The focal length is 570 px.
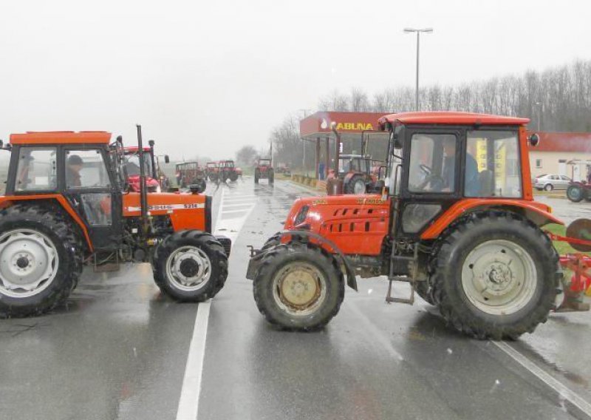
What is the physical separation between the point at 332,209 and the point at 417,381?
229 centimetres

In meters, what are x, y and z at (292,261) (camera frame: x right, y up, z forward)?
(-0.03, -0.54, 5.97)

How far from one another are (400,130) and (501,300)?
2.09 m

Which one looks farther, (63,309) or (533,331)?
(63,309)

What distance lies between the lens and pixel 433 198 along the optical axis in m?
6.05

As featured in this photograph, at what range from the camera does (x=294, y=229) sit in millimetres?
6469

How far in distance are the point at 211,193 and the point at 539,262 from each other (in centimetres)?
3025

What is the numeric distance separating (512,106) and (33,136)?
67.5 meters

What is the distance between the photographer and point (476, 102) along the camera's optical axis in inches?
2709

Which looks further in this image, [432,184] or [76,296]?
[76,296]

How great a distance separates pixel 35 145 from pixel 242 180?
52270 millimetres

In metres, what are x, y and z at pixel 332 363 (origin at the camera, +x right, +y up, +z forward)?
(0.33, -1.40, 5.14)

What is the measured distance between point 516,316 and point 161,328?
3.76 metres

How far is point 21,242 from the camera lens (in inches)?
268

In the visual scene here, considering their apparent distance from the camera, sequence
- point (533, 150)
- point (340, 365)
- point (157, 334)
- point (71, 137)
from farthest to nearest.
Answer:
point (533, 150) > point (71, 137) > point (157, 334) > point (340, 365)

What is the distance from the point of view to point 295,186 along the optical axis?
42.8 m

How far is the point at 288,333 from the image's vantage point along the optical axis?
6.01m

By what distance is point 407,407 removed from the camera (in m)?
4.21

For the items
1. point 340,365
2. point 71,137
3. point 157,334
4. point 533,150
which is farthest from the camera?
point 533,150

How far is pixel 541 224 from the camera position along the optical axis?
244 inches

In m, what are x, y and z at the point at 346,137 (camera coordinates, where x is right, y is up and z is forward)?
(4.13, 5.88, 46.16)

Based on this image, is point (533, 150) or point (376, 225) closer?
point (376, 225)

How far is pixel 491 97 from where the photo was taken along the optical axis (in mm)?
67750
